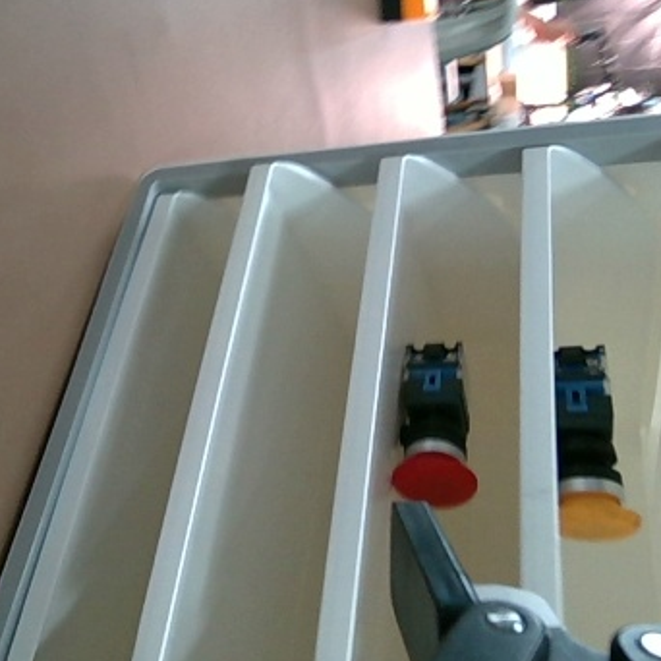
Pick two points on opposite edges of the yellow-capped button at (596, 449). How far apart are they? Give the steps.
Real size ≈ 7.9 cm
Opposite edges: (591, 349), (601, 540)
Apparent size = √((601 − 591)² + (540 − 349)²) = 191 px
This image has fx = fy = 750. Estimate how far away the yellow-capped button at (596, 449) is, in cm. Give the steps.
Distance from the camera = focal length × real size / apparent size = 750 × 7.9 / 191 = 31.0 cm
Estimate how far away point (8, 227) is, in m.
0.332
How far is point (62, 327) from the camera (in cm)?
36.7
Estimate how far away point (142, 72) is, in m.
0.441
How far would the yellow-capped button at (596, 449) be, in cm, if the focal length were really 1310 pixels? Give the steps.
Distance from the camera = focal length × real size / apparent size = 1310 × 7.9 / 191 = 54.2 cm
